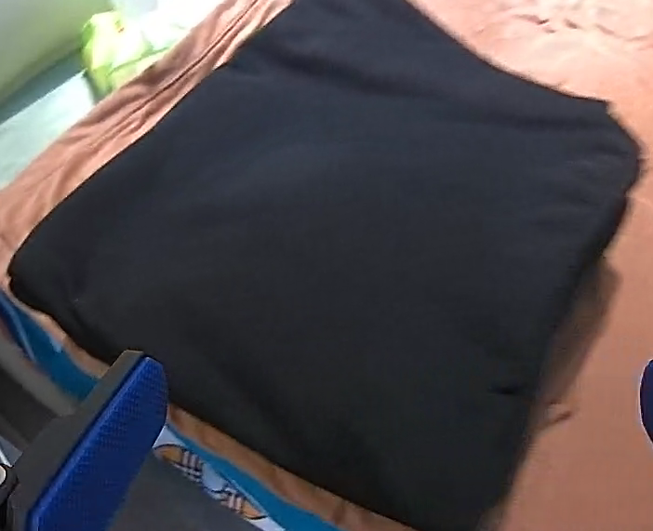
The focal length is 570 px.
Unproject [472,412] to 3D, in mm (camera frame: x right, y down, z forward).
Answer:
(52, 56, 203)

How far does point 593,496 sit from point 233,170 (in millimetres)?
264

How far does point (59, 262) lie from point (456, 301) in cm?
19.5

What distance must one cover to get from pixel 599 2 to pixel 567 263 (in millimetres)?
548

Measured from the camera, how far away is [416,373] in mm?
217

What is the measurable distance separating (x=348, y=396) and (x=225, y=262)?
88 mm

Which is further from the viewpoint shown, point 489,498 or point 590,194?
point 590,194

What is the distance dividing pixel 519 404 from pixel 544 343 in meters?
0.029

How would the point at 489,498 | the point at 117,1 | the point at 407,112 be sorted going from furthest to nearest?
the point at 117,1
the point at 407,112
the point at 489,498

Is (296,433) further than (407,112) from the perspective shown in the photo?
No

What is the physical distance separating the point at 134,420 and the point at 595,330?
12.24 inches

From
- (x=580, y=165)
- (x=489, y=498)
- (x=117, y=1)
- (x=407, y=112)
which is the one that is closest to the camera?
(x=489, y=498)

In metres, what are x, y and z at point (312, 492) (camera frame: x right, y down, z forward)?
(-0.010, 0.121, 0.287)

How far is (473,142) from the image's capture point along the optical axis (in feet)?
1.018

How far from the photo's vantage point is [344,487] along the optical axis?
203mm

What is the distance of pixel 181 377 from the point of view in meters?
0.233

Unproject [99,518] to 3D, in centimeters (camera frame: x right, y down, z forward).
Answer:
(-4.0, 4.4, 8.7)

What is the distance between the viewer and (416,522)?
0.622 ft

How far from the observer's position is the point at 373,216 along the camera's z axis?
273mm

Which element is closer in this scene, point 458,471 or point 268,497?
point 458,471

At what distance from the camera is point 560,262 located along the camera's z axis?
0.779ft

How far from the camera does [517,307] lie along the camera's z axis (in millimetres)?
228

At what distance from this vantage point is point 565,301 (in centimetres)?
22.9
